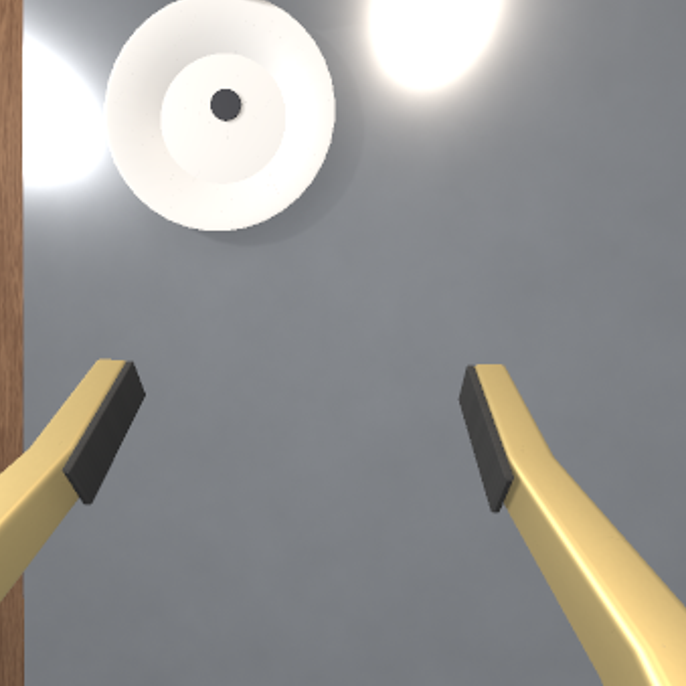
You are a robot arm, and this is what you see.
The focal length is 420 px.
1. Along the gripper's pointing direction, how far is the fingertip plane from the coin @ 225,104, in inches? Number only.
10.8
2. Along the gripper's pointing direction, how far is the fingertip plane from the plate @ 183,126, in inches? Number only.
10.6
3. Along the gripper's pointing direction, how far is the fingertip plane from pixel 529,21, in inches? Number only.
11.9
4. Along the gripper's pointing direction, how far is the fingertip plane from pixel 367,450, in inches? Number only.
5.0
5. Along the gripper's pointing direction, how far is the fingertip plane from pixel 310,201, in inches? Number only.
9.3
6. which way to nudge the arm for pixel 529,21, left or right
right
